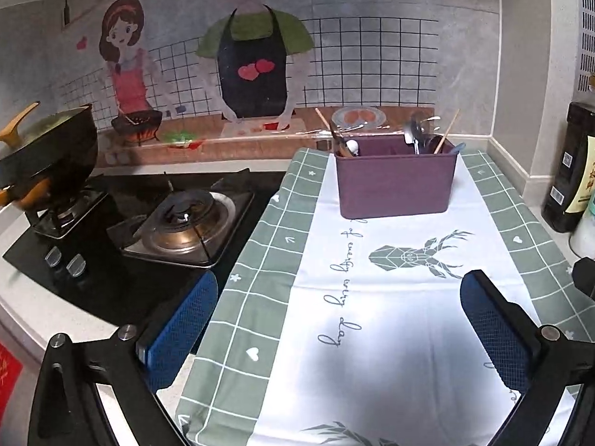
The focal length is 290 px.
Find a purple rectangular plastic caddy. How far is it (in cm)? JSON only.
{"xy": [387, 182], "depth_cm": 42.5}
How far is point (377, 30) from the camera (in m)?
0.522
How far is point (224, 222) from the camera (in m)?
0.443
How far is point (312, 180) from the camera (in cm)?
55.5
